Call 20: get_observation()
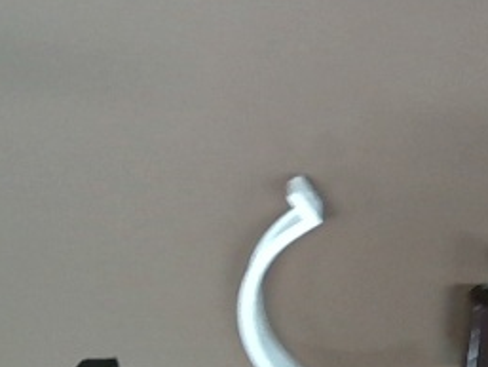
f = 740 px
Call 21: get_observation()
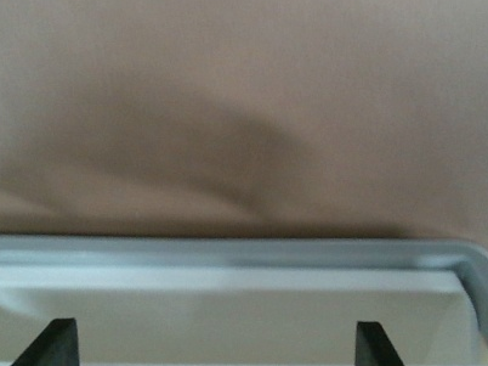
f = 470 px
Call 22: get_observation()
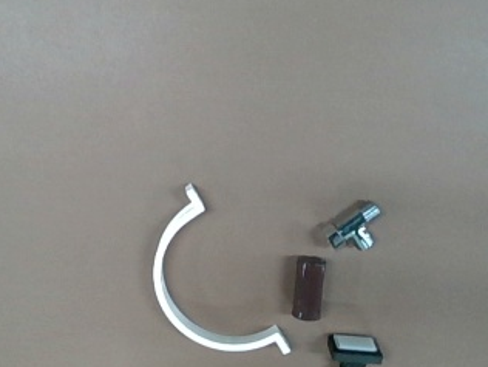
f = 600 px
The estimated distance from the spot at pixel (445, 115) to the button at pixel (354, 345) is twenty-five centimetres.
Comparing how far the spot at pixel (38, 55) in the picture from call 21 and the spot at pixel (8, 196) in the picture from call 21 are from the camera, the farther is the spot at pixel (8, 196) in the picture from call 21.
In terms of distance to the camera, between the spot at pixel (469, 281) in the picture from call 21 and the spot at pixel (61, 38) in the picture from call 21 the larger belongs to the spot at pixel (469, 281) in the picture from call 21.
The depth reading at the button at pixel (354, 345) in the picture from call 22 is sixty-two centimetres.
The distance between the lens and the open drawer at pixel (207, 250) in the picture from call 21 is twenty-two centimetres.
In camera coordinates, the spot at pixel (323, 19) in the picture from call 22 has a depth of fifty-nine centimetres.
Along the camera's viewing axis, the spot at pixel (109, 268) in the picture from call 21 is twenty-two centimetres out.
